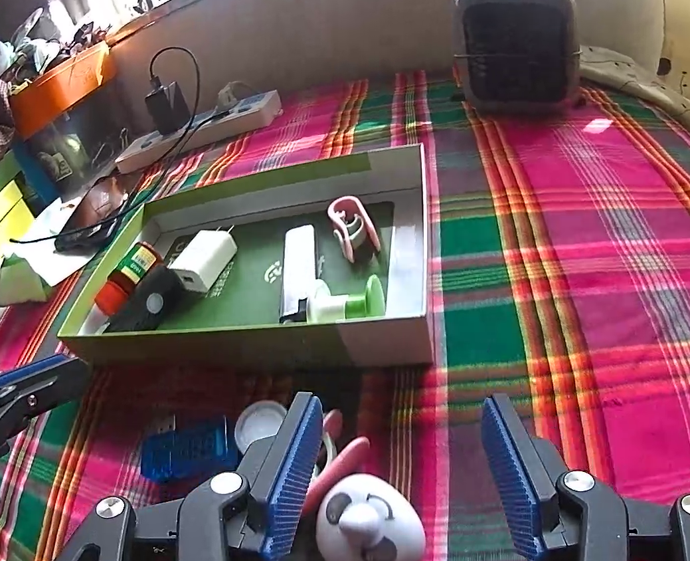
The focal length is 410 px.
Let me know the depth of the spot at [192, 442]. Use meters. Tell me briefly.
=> 0.168 m, roughly.
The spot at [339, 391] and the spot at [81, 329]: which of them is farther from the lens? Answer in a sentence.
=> The farther one is the spot at [81, 329].
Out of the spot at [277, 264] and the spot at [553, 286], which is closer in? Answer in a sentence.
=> That would be the spot at [553, 286].
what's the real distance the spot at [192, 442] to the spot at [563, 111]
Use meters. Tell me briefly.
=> Roughly 0.404 m.
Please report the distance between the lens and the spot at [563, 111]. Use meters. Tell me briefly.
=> Around 0.333 m.
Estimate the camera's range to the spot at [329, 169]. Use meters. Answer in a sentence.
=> It's roughly 0.279 m from the lens.
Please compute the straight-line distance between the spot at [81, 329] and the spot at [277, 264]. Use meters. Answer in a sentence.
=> I get 0.152 m.
